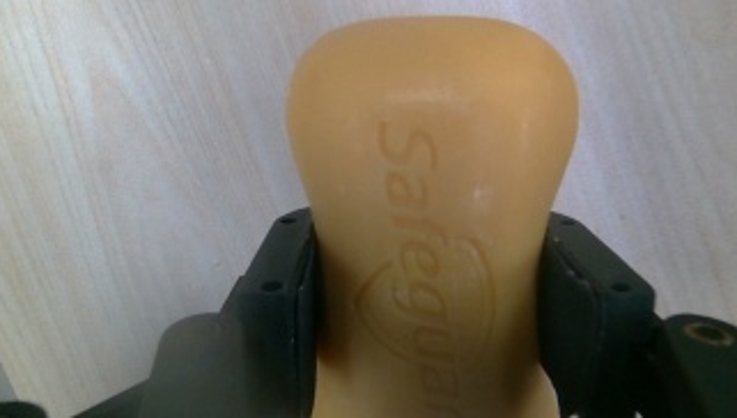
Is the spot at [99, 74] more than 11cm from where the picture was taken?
Yes.
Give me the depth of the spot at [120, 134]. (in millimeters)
Approx. 150mm.
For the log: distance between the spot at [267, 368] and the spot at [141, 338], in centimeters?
Approx. 11cm.
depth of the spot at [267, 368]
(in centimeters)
Approx. 7cm.
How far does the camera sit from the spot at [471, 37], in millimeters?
Approx. 69mm.
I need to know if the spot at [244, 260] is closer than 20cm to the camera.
Yes.
